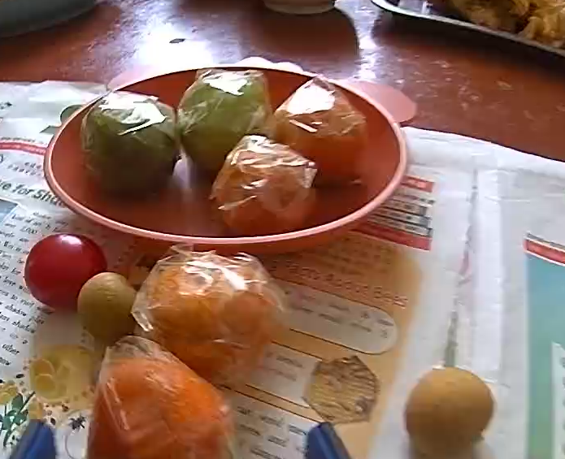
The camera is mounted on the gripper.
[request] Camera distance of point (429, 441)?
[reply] 4.8 inches
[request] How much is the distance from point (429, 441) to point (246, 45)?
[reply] 11.8 inches
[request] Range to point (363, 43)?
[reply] 13.7 inches
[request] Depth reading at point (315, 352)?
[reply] 6.2 inches
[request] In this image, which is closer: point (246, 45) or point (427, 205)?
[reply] point (427, 205)
